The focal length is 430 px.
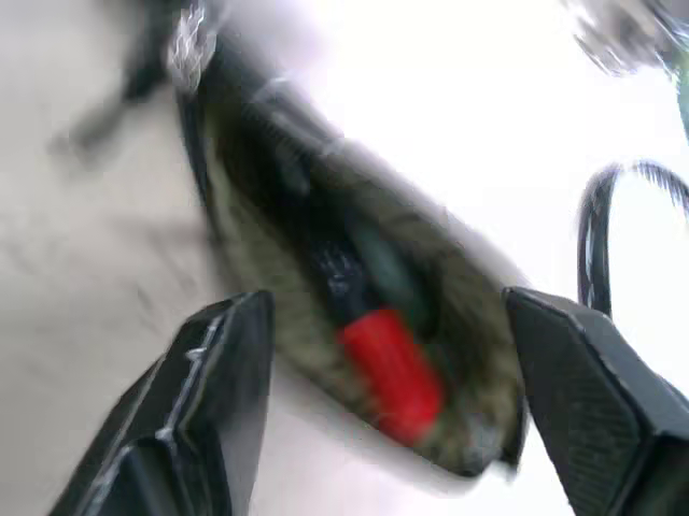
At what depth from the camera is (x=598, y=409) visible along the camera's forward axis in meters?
0.064

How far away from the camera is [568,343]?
7.1 cm

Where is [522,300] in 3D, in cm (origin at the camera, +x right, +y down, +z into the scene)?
(4.0, 0.9, 9.3)

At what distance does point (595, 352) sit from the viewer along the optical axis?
65mm

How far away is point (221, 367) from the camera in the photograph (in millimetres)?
66

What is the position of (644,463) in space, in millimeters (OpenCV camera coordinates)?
(41, 28, 56)

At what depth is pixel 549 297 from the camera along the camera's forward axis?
8.8 centimetres

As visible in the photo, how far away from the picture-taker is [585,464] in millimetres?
68

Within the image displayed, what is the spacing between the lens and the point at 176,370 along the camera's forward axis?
6.4cm

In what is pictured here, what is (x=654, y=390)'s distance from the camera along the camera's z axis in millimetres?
59

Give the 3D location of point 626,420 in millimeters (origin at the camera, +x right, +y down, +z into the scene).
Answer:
(40, 23, 58)

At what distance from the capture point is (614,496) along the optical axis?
0.062 metres
